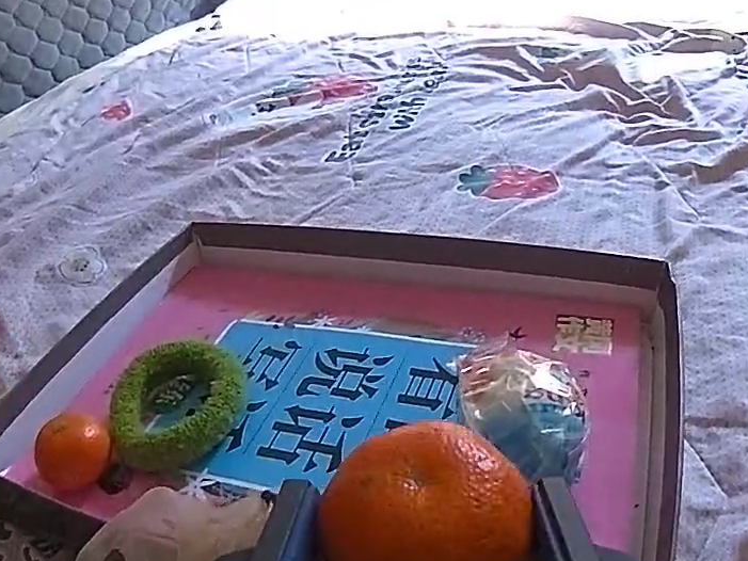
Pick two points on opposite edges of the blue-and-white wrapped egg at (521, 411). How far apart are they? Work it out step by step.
True span ≈ 4.4 cm
Edge pixels: (462, 416), (585, 407)
Span in the image = √((585 − 462)² + (416 − 407)²) = 123 px
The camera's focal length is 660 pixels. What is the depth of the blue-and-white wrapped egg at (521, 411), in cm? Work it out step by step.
Distance from the camera = focal length × true span / span in the image = 660 × 4.4 / 123 = 23.6 cm
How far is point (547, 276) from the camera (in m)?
0.359
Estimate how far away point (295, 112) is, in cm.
60.7
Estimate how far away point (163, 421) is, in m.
0.300
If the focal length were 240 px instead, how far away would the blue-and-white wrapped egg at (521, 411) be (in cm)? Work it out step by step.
Distance from the camera = focal length × true span / span in the image = 240 × 4.4 / 123 = 8.6 cm
